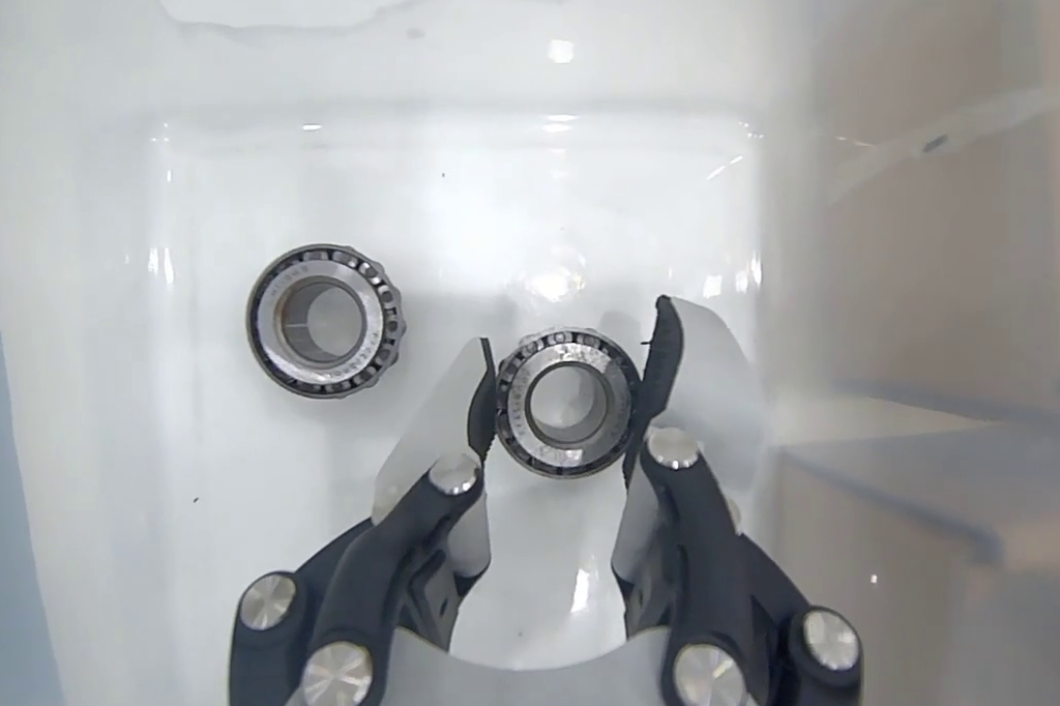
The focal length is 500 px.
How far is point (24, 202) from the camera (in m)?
0.13
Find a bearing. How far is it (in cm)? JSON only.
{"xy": [518, 409], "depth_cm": 11.4}
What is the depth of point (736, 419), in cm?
9.4
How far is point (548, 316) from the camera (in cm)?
13.8
